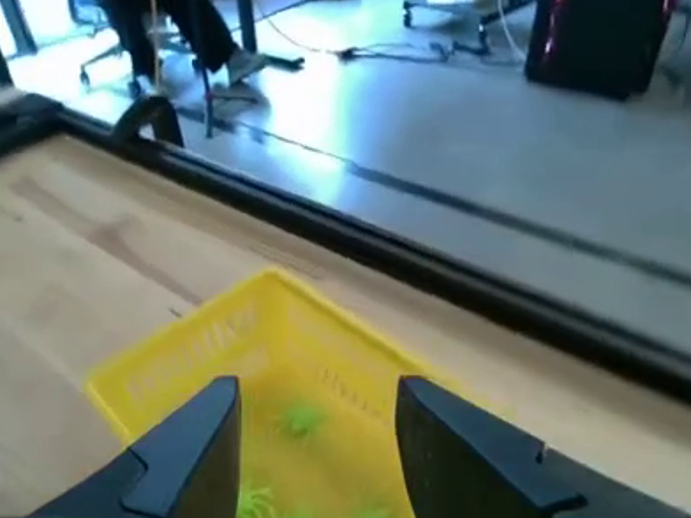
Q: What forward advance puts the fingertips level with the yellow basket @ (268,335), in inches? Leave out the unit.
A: 7.3
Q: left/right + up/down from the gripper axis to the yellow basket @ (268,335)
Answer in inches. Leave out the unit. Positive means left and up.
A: (+0.6, -2.7)
